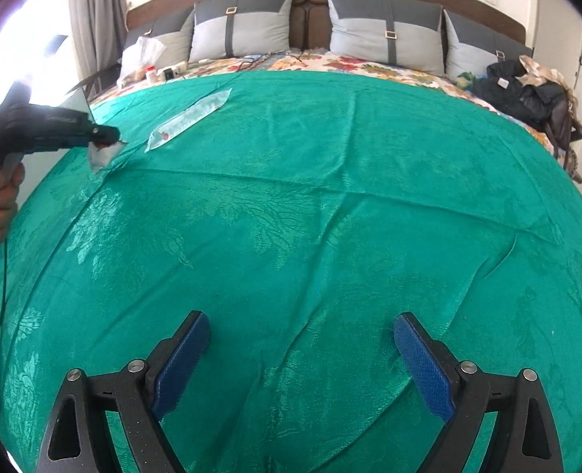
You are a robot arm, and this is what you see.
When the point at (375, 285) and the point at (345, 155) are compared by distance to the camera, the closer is the point at (375, 285).
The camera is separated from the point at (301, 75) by 39.5 cm.
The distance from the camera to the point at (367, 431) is 7.9 cm.
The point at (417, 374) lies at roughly 7.7 cm from the camera.
